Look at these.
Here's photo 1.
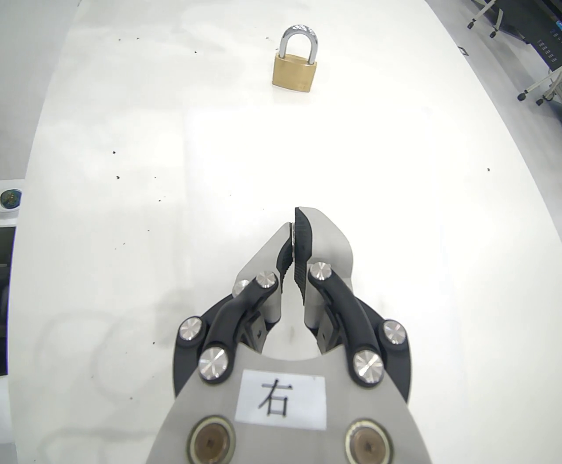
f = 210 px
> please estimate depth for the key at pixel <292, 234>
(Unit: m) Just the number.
0.112
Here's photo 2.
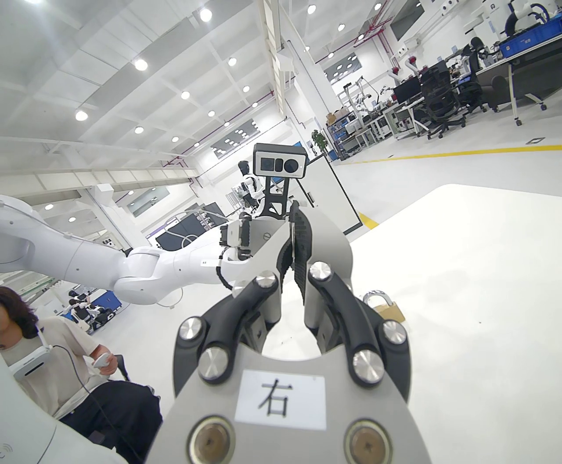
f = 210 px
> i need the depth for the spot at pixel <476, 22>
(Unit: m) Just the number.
2.929
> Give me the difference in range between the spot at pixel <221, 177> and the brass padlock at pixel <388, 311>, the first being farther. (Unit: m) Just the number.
5.867
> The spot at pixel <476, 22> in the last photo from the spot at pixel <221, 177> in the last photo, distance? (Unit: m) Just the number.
6.140
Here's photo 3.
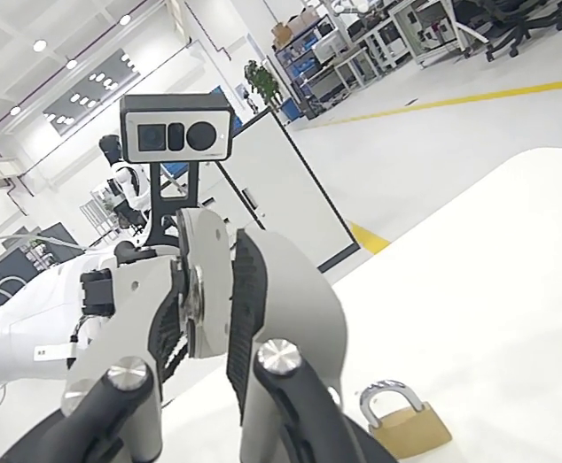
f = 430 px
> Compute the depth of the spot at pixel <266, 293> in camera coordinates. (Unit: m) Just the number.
0.102
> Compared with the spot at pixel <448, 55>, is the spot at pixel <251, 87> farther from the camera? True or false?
true
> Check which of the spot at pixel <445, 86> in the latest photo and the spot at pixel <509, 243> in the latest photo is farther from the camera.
spot at pixel <445, 86> in the latest photo
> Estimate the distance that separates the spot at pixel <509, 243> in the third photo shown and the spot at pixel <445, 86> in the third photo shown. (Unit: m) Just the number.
4.443
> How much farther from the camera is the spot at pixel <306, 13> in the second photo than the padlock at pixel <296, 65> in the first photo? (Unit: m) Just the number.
3.874
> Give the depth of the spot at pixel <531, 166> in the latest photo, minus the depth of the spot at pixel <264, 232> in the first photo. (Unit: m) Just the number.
0.370
